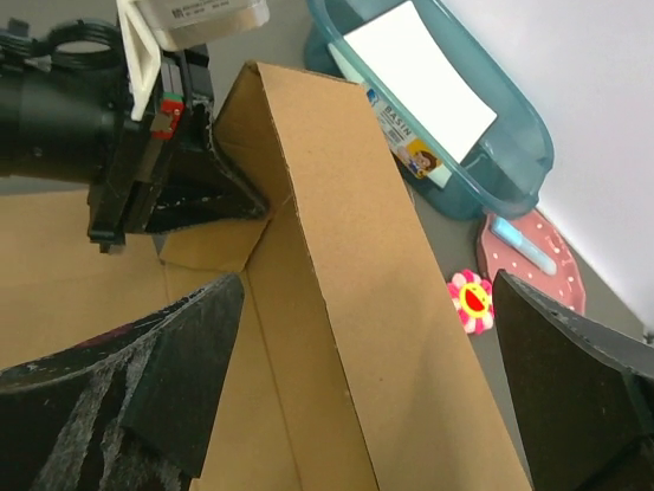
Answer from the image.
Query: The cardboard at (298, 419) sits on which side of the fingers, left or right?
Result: Left.
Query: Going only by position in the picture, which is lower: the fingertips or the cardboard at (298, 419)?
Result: The cardboard at (298, 419).
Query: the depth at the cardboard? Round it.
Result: 30 centimetres.
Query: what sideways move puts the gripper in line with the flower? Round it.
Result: Right by 11 centimetres.
